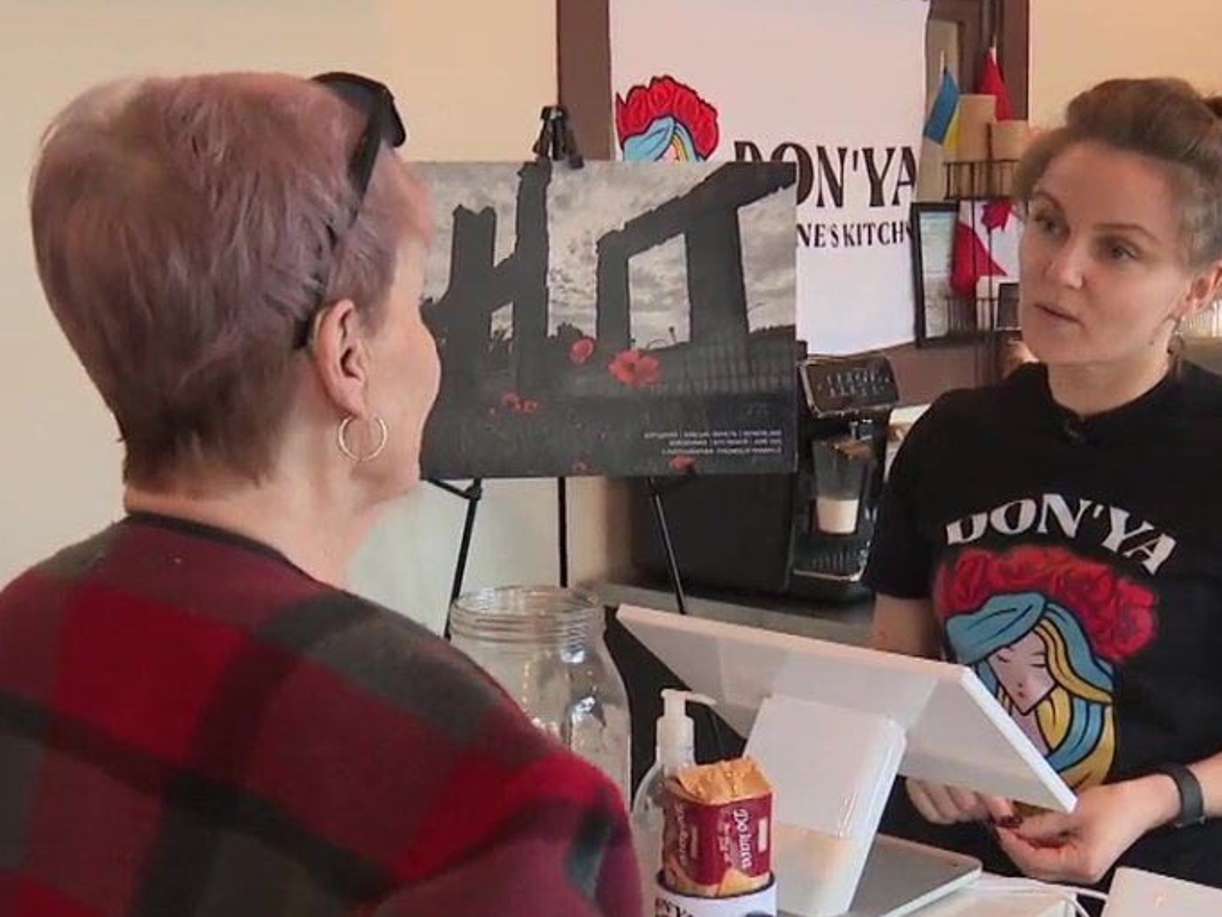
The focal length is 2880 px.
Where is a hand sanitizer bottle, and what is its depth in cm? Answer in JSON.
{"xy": [654, 783], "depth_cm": 198.9}
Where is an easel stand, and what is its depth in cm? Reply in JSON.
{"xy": [478, 489], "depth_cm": 272.2}
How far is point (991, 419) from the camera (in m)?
2.342
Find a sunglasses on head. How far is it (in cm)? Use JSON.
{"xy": [359, 164], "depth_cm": 154.8}
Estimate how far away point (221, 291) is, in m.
1.519
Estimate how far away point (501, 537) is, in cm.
294.3
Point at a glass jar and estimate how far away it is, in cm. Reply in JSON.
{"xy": [553, 666], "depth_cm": 241.4}
